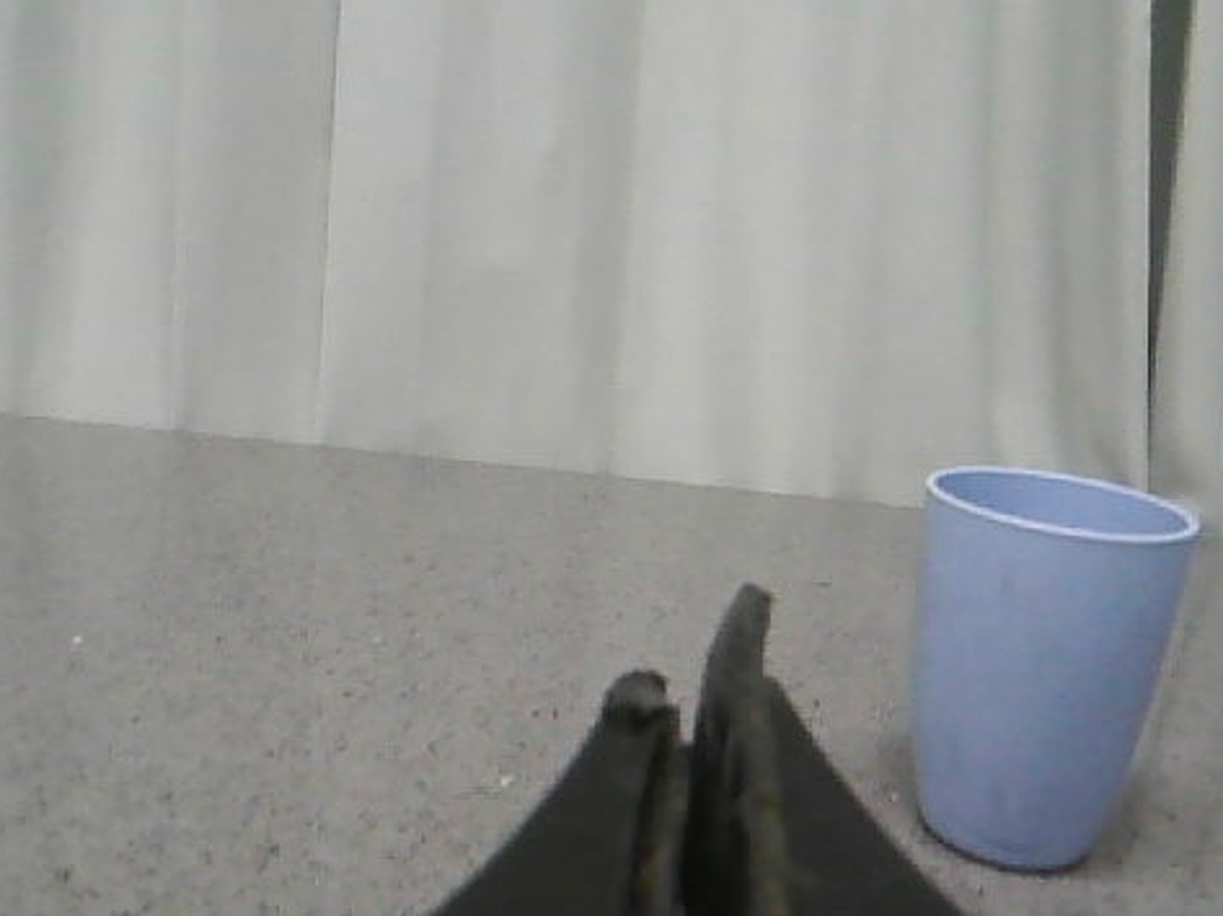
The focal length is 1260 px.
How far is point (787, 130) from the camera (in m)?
0.754
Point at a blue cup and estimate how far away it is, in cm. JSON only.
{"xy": [1051, 570], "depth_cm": 34.2}
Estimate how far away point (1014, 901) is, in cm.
35.9
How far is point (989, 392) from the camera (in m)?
0.795
